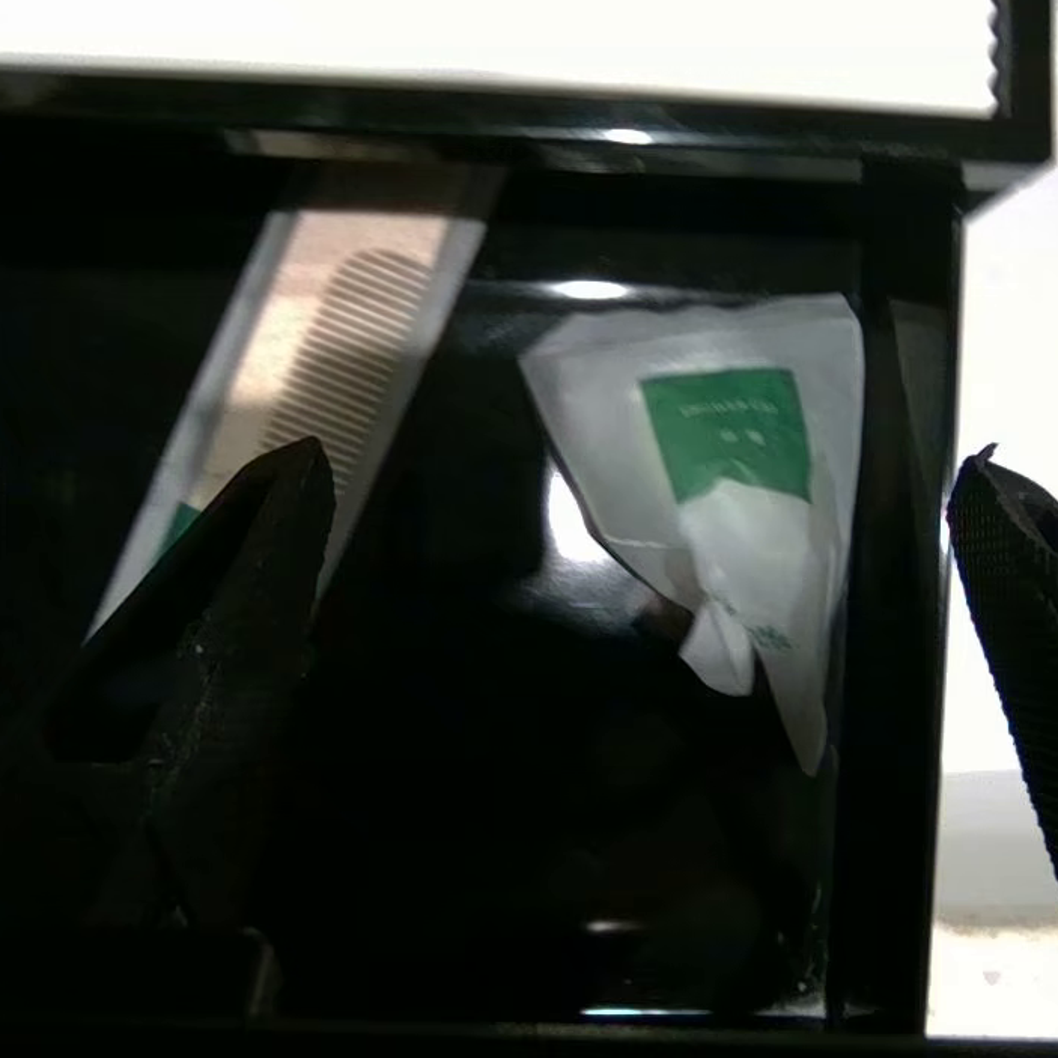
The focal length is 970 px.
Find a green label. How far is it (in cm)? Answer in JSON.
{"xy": [726, 470], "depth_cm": 18.0}
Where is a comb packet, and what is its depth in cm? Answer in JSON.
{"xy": [337, 336], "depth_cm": 19.2}
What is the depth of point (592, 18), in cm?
14.9
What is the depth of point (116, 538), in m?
0.194
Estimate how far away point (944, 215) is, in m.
0.171
